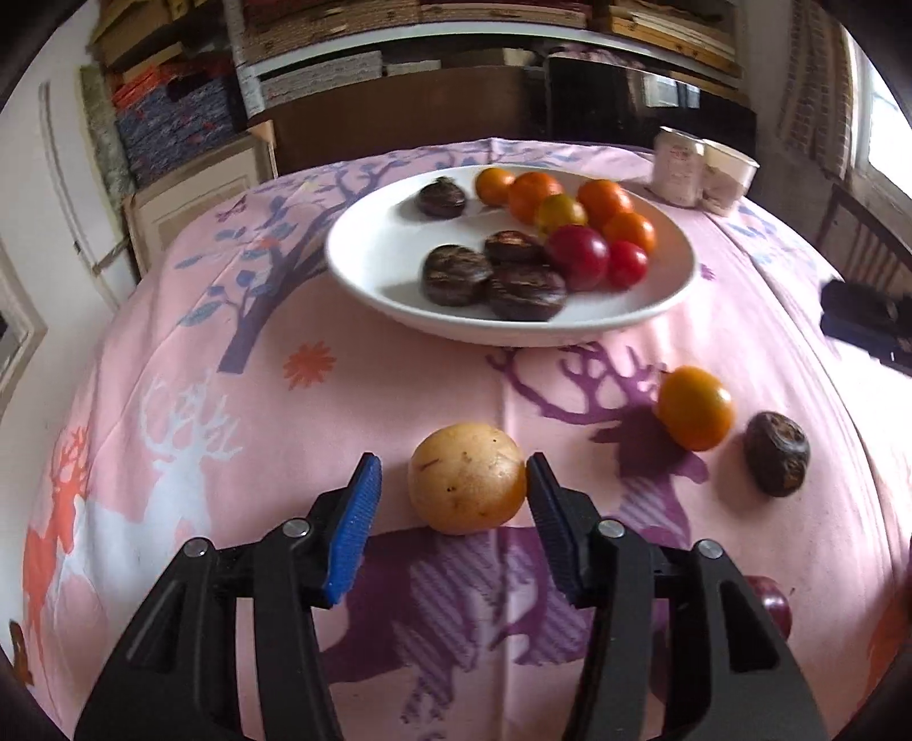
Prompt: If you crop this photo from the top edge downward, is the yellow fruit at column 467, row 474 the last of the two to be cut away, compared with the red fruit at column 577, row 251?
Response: yes

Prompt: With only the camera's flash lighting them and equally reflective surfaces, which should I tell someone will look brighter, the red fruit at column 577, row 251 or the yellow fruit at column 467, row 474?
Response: the yellow fruit

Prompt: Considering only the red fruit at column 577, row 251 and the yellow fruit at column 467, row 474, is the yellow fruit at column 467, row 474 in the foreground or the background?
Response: the foreground

